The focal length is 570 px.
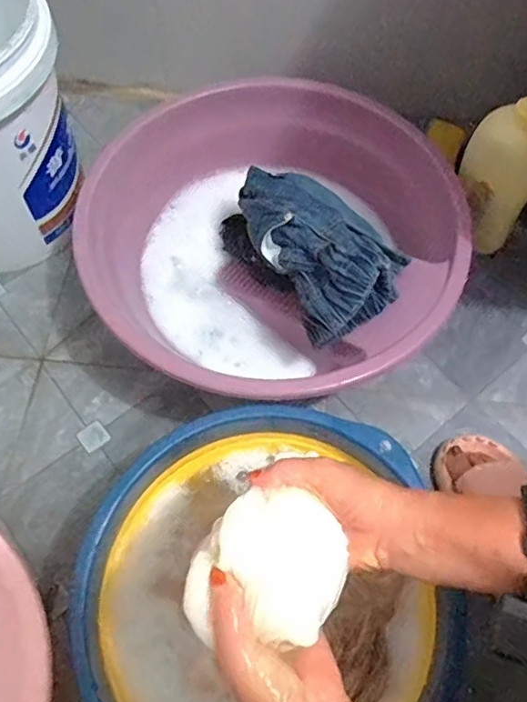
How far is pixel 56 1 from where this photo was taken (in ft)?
3.288

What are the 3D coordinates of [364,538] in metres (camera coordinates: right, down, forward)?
(0.070, 0.130, 0.397)

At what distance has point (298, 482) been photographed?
421 mm

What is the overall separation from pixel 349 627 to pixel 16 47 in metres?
0.721

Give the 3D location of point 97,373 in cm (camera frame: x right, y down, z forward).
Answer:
(-23.2, 3.1, 80.6)

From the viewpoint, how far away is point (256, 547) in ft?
1.293

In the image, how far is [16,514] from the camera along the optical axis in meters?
0.703

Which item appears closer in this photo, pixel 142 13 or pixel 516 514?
pixel 516 514

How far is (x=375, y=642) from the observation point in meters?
0.560

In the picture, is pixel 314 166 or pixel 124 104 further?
pixel 124 104

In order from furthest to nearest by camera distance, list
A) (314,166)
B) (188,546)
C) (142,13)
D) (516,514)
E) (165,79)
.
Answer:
(165,79)
(142,13)
(314,166)
(188,546)
(516,514)

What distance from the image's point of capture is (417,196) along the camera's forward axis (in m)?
0.839

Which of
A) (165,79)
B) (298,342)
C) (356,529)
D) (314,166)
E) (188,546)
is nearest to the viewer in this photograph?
(356,529)

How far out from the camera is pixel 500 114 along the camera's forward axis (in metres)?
0.734

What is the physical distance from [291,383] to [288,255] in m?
0.155

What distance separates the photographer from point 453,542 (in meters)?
0.364

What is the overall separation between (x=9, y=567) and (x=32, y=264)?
20.17 inches

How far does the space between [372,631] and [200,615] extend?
26.0 cm

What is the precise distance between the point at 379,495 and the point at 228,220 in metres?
0.564

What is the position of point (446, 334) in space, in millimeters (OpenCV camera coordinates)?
(268, -25, 835)

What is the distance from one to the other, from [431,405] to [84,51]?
901mm

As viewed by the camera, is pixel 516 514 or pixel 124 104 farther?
pixel 124 104

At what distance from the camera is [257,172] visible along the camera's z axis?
2.481 feet
